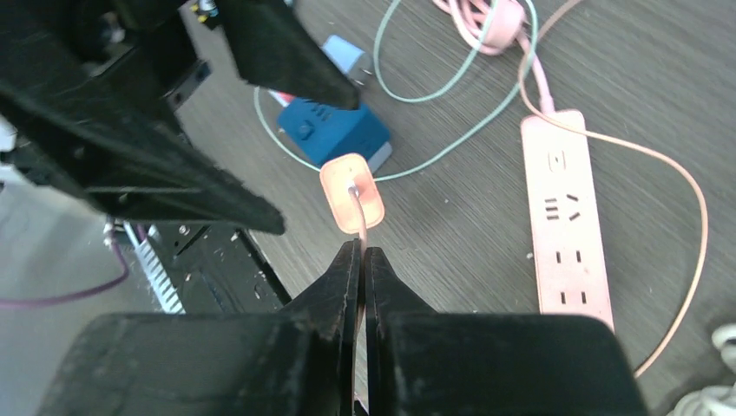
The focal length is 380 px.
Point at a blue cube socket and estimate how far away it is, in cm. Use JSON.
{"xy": [331, 132], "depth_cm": 28.2}
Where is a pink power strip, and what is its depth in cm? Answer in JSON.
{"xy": [563, 207], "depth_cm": 26.8}
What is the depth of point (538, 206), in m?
0.28
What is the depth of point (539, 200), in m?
0.28
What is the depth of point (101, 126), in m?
0.12
